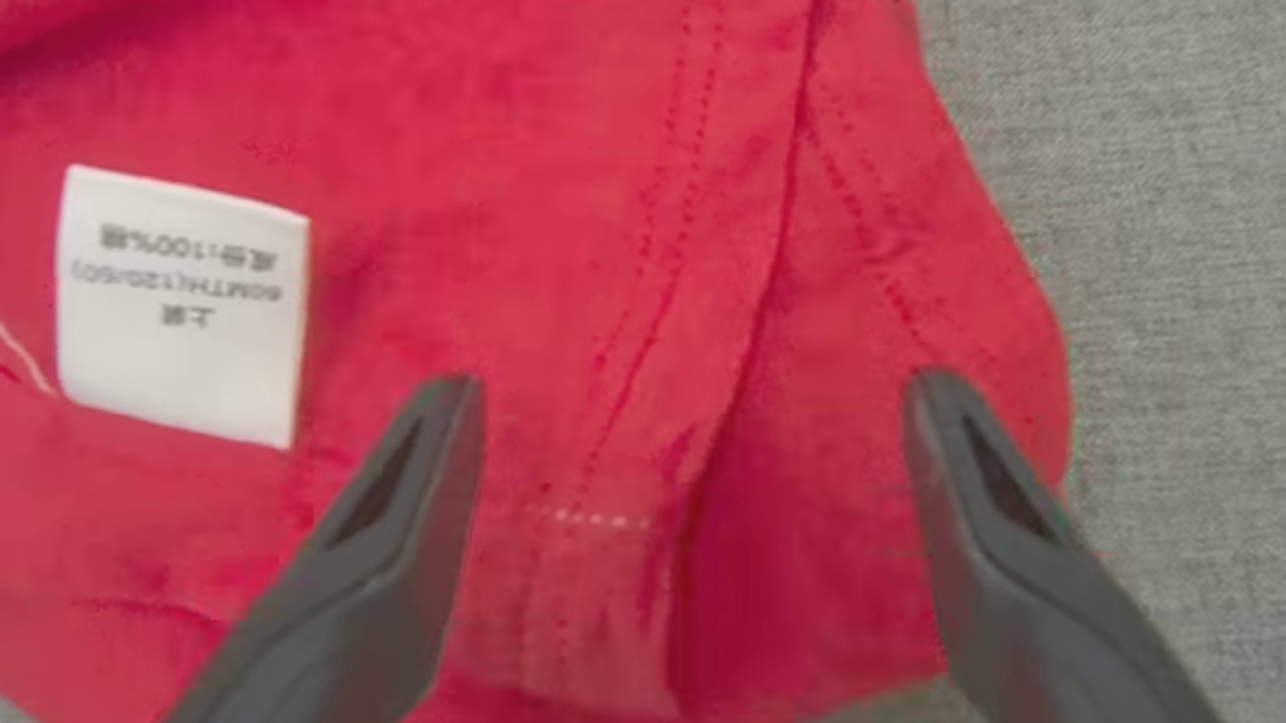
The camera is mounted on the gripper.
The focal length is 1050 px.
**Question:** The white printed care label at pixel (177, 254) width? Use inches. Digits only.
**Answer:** 1.3

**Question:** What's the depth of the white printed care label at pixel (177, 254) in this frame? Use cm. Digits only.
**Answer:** 13.1

